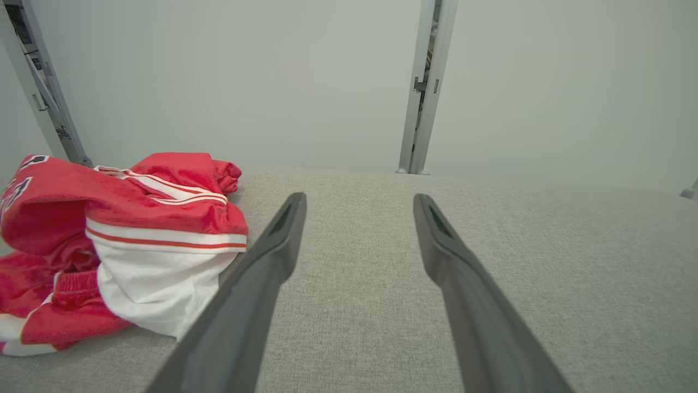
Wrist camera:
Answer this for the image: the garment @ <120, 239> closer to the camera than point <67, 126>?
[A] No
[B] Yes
[B] Yes
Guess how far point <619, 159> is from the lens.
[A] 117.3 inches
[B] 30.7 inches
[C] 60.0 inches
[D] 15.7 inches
[B] 30.7 inches
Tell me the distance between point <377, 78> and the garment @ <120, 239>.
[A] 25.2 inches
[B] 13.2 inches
[A] 25.2 inches
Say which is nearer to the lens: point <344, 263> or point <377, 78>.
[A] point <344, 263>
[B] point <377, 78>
[A] point <344, 263>
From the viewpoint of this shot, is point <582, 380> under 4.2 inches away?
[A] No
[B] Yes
[A] No
